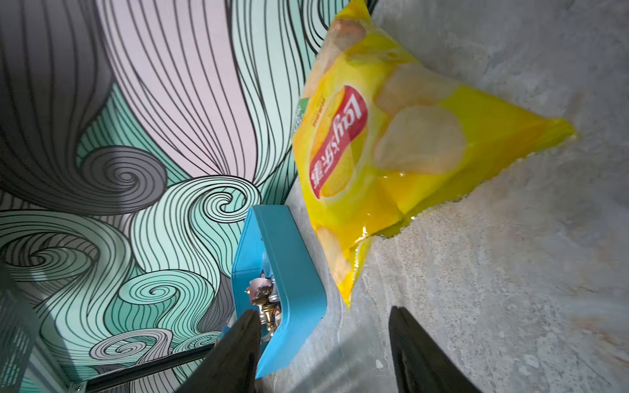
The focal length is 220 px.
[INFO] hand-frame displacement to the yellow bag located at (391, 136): right 3.9 cm, up 5.9 cm, forward 6.3 cm
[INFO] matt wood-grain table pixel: no matt wood-grain table visible
